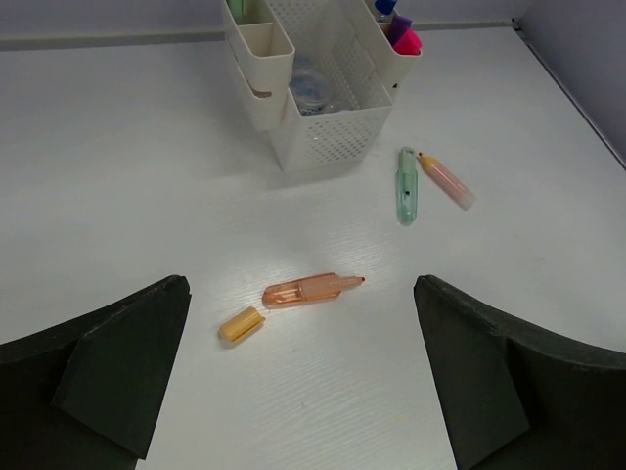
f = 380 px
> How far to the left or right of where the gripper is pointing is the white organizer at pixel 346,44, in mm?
right by 47
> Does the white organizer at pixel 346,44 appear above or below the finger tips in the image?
above
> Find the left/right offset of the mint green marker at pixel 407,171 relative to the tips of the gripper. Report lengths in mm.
right by 130
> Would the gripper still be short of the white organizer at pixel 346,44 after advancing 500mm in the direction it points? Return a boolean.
false
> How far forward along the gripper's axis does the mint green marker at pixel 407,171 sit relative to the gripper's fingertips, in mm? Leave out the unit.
315
